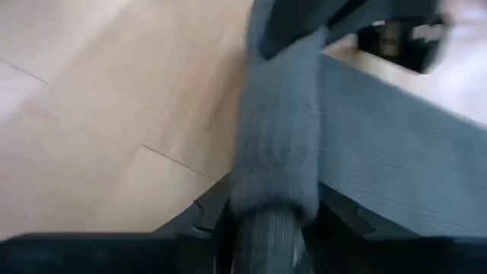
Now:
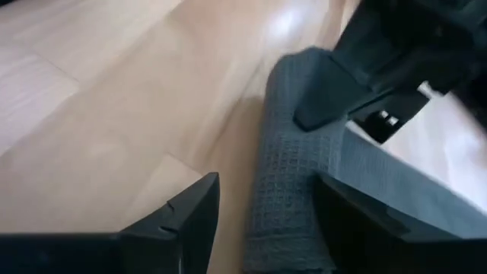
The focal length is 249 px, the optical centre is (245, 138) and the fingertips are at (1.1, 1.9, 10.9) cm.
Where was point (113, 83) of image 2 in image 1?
[79, 75]
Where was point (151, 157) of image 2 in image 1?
[124, 152]
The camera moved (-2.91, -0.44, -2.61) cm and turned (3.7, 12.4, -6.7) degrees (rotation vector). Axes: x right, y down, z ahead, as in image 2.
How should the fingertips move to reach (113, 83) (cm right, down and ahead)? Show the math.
Match in image 1: (79, 75)
Lens distortion: small
With the camera's turn undone = (79, 75) rotated by (-3.7, -12.4, 6.7) degrees = (1, 56)
Parallax in x = 1 - 113 = -112 px
Pixels from centre = 1 - 245 = -244 px
Depth = (focal length * move right - pixels from centre * move ahead) / parallax = (249 * (-2.91) - (-244) * (-2.61)) / (-112) = (-724.59 - 636.84) / (-112) = -1361.43 / (-112) = 12.2 cm
Right of the camera = (x - centre x) * depth / focal length = (113 - 245) * 12.2 / 249 = -6.5 cm
Down from the camera = (y - centre y) * depth / focal length = (83 - 138) * 12.2 / 249 = -2.7 cm
Offset = (right, down, depth) - fingertips = (-6.5, -2.7, 12.2) - (1.1, 1.9, 10.9) = (-7.6, -4.6, 1.3) cm
Between the fingers? no
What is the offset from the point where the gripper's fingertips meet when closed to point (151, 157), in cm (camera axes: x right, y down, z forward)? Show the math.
Match in image 1: (124, 152)
Lens distortion: small
With the camera's turn undone = (124, 152) rotated by (-3.7, -12.4, 6.7) degrees = (46, 152)
Parallax in x = 46 - 151 = -105 px
Pixels from centre = 46 - 245 = -199 px
Depth = (focal length * move right - pixels from centre * move ahead) / parallax = (249 * (-2.91) - (-199) * (-2.61)) / (-105) = (-724.59 - 519.39) / (-105) = -1243.98 / (-105) = 11.8 cm
Right of the camera = (x - centre x) * depth / focal length = (151 - 245) * 11.8 / 249 = -4.5 cm
Down from the camera = (y - centre y) * depth / focal length = (157 - 138) * 11.8 / 249 = 0.9 cm
Offset = (right, down, depth) - fingertips = (-4.5, 0.9, 11.8) - (1.1, 1.9, 10.9) = (-5.6, -1.0, 0.9) cm
Between the fingers? no
